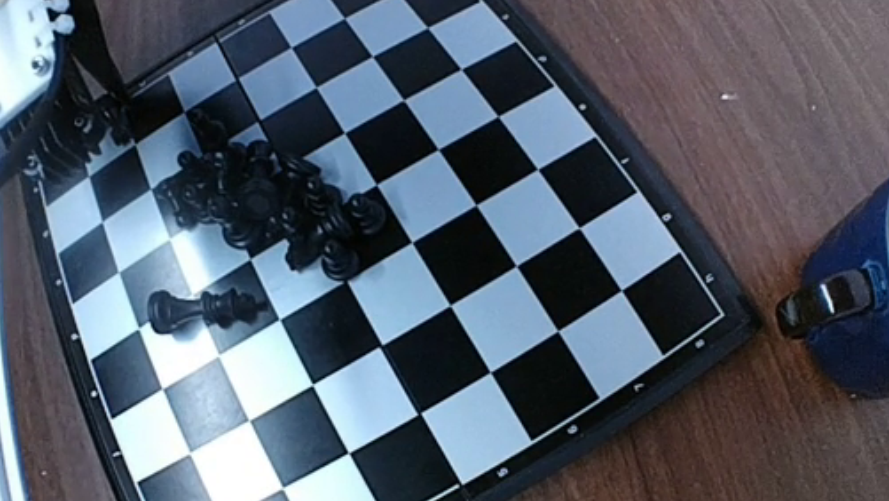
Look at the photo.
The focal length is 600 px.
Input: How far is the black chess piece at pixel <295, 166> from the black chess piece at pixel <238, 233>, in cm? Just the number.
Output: 3.9
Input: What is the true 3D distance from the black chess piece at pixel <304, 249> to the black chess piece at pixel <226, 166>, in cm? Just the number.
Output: 5.3
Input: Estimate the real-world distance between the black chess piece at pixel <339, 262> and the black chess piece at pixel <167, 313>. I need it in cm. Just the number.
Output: 7.8
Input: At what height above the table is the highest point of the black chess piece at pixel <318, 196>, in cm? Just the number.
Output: 3.5
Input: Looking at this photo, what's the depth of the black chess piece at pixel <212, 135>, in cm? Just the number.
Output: 28.4
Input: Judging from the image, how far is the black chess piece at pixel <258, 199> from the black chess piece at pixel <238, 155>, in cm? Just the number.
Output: 3.3
